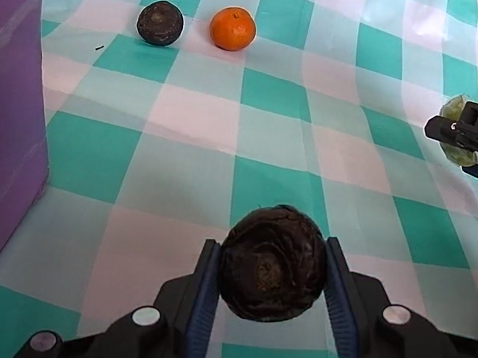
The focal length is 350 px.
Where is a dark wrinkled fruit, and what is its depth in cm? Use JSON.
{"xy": [273, 255], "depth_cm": 10.9}
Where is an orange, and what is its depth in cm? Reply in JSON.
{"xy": [232, 27], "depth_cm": 29.3}
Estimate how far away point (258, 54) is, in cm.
32.1
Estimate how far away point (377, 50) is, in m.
0.37
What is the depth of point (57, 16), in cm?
25.8
